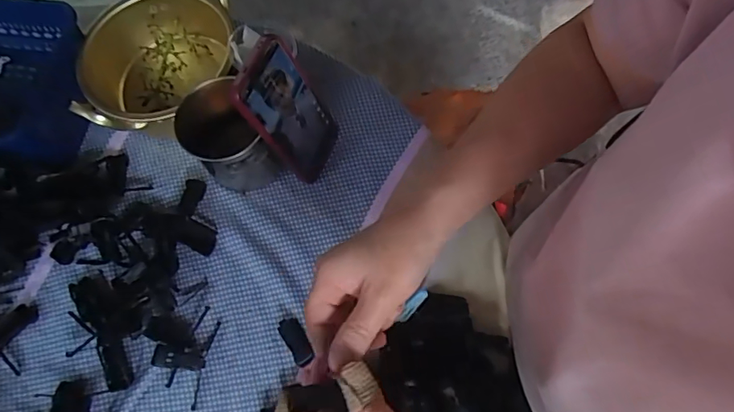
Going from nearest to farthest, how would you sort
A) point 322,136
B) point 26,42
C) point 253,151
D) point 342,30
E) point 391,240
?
1. point 391,240
2. point 253,151
3. point 322,136
4. point 26,42
5. point 342,30

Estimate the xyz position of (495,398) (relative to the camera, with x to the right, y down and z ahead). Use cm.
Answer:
(11.5, 17.2, 44.9)

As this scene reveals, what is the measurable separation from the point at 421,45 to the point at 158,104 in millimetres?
1087

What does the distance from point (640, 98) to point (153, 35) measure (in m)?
0.54

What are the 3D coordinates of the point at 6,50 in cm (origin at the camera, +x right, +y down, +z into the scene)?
(-46.2, -20.0, 64.4)

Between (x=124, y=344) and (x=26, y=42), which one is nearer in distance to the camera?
(x=124, y=344)

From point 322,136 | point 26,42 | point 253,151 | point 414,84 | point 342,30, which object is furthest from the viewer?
point 342,30

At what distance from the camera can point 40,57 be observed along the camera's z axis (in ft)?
2.12

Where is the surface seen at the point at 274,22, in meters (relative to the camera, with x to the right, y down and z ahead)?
(-0.309, -0.611, 1.671)

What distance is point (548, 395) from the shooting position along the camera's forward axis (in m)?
0.32

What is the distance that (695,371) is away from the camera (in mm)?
190

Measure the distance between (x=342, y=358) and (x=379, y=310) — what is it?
36 millimetres

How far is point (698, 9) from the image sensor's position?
0.765ft

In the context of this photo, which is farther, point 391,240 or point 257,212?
point 257,212

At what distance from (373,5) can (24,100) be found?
1.29m

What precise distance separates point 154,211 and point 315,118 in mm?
207

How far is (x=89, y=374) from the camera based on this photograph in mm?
504

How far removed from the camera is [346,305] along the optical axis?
32.9 centimetres

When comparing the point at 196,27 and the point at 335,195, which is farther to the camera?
the point at 196,27

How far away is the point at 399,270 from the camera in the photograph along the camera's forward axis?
303 mm

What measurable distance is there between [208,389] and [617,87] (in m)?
0.45

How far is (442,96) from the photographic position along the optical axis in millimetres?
1045

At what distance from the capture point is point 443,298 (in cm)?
49.5
